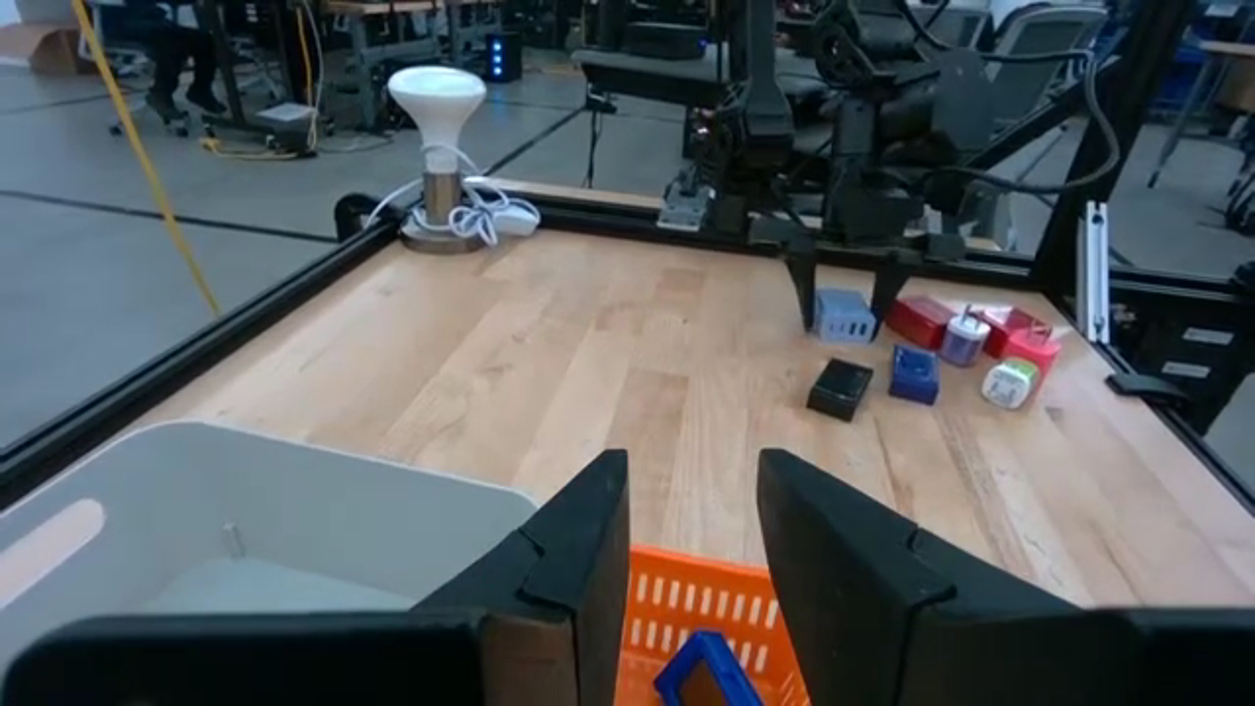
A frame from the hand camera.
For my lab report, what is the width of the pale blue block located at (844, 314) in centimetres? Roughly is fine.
5

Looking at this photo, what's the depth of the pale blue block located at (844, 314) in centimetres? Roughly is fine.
56

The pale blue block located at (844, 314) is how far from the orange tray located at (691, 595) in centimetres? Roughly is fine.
36

